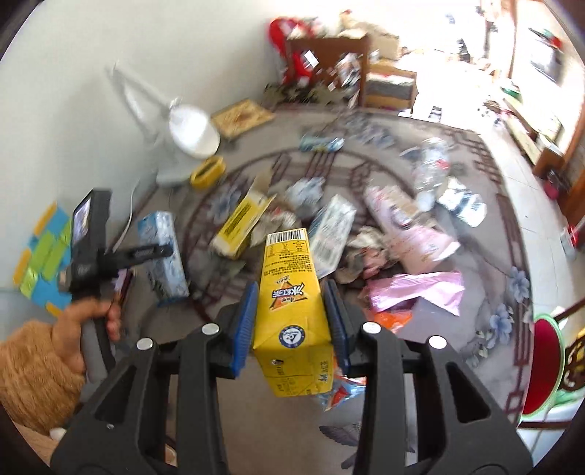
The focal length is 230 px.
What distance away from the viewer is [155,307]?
1.038 ft

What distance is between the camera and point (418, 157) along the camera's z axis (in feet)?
1.399

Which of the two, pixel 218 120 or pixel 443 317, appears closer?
pixel 443 317

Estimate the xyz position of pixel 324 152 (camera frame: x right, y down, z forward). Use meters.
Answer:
(0.076, -0.171, 0.475)

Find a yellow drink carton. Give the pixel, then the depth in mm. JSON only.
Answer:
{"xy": [289, 292], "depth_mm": 116}

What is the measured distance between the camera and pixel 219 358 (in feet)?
0.221

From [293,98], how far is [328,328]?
86.5 centimetres

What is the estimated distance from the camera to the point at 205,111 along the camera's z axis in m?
0.668

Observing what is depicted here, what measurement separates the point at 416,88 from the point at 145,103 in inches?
79.78

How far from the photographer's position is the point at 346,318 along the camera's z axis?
0.278 ft

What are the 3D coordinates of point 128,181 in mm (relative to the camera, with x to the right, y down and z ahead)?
(-426, -125, 472)

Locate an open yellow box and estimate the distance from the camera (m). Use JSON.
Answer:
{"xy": [241, 219], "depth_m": 0.353}

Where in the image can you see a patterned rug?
(494, 227)

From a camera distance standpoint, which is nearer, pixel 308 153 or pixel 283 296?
pixel 283 296

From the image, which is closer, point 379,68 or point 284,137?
point 284,137

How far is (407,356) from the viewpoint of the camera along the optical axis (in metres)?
0.065

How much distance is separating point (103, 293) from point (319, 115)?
25.24 inches

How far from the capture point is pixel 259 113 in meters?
0.643

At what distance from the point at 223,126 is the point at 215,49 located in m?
0.341

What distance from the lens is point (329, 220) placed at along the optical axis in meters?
0.278
